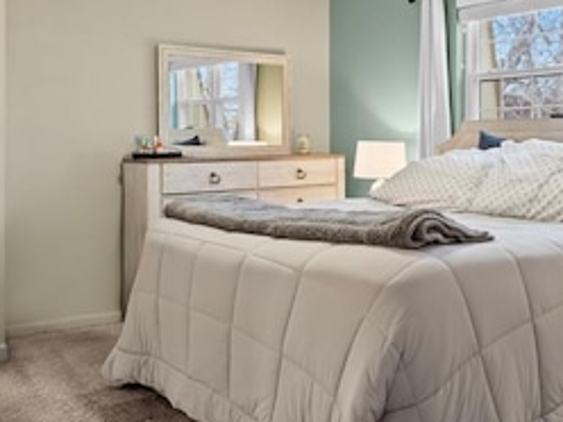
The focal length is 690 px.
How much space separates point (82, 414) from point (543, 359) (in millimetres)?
1880

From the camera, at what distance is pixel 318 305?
1.97m

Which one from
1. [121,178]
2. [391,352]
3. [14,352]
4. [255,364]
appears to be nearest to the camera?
[391,352]

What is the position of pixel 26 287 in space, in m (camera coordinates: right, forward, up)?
(-1.45, 4.58, -0.42)

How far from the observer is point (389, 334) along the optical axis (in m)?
1.69

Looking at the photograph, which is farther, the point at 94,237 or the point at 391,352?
the point at 94,237

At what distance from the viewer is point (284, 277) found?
216 cm

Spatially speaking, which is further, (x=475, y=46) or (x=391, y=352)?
(x=475, y=46)

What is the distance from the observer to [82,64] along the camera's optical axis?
464cm

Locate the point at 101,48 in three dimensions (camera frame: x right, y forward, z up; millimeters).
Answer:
(-1118, 4695, 1065)

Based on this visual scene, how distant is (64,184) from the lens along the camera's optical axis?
15.3ft

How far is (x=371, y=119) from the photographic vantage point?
17.2 feet

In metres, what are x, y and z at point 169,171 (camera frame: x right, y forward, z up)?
(-0.66, 4.57, 0.27)

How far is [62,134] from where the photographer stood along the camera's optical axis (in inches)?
182

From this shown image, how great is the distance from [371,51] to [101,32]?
1896 millimetres

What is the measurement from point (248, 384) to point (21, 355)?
2.14 m

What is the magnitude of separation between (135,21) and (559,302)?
3.64 meters

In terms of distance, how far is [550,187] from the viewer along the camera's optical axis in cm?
285

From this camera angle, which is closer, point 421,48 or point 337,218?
point 337,218

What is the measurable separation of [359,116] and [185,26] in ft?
4.76

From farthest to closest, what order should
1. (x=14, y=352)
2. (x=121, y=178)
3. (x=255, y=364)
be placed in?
(x=121, y=178)
(x=14, y=352)
(x=255, y=364)

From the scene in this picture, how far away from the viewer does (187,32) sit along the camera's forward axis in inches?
196

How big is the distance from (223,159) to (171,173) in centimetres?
39
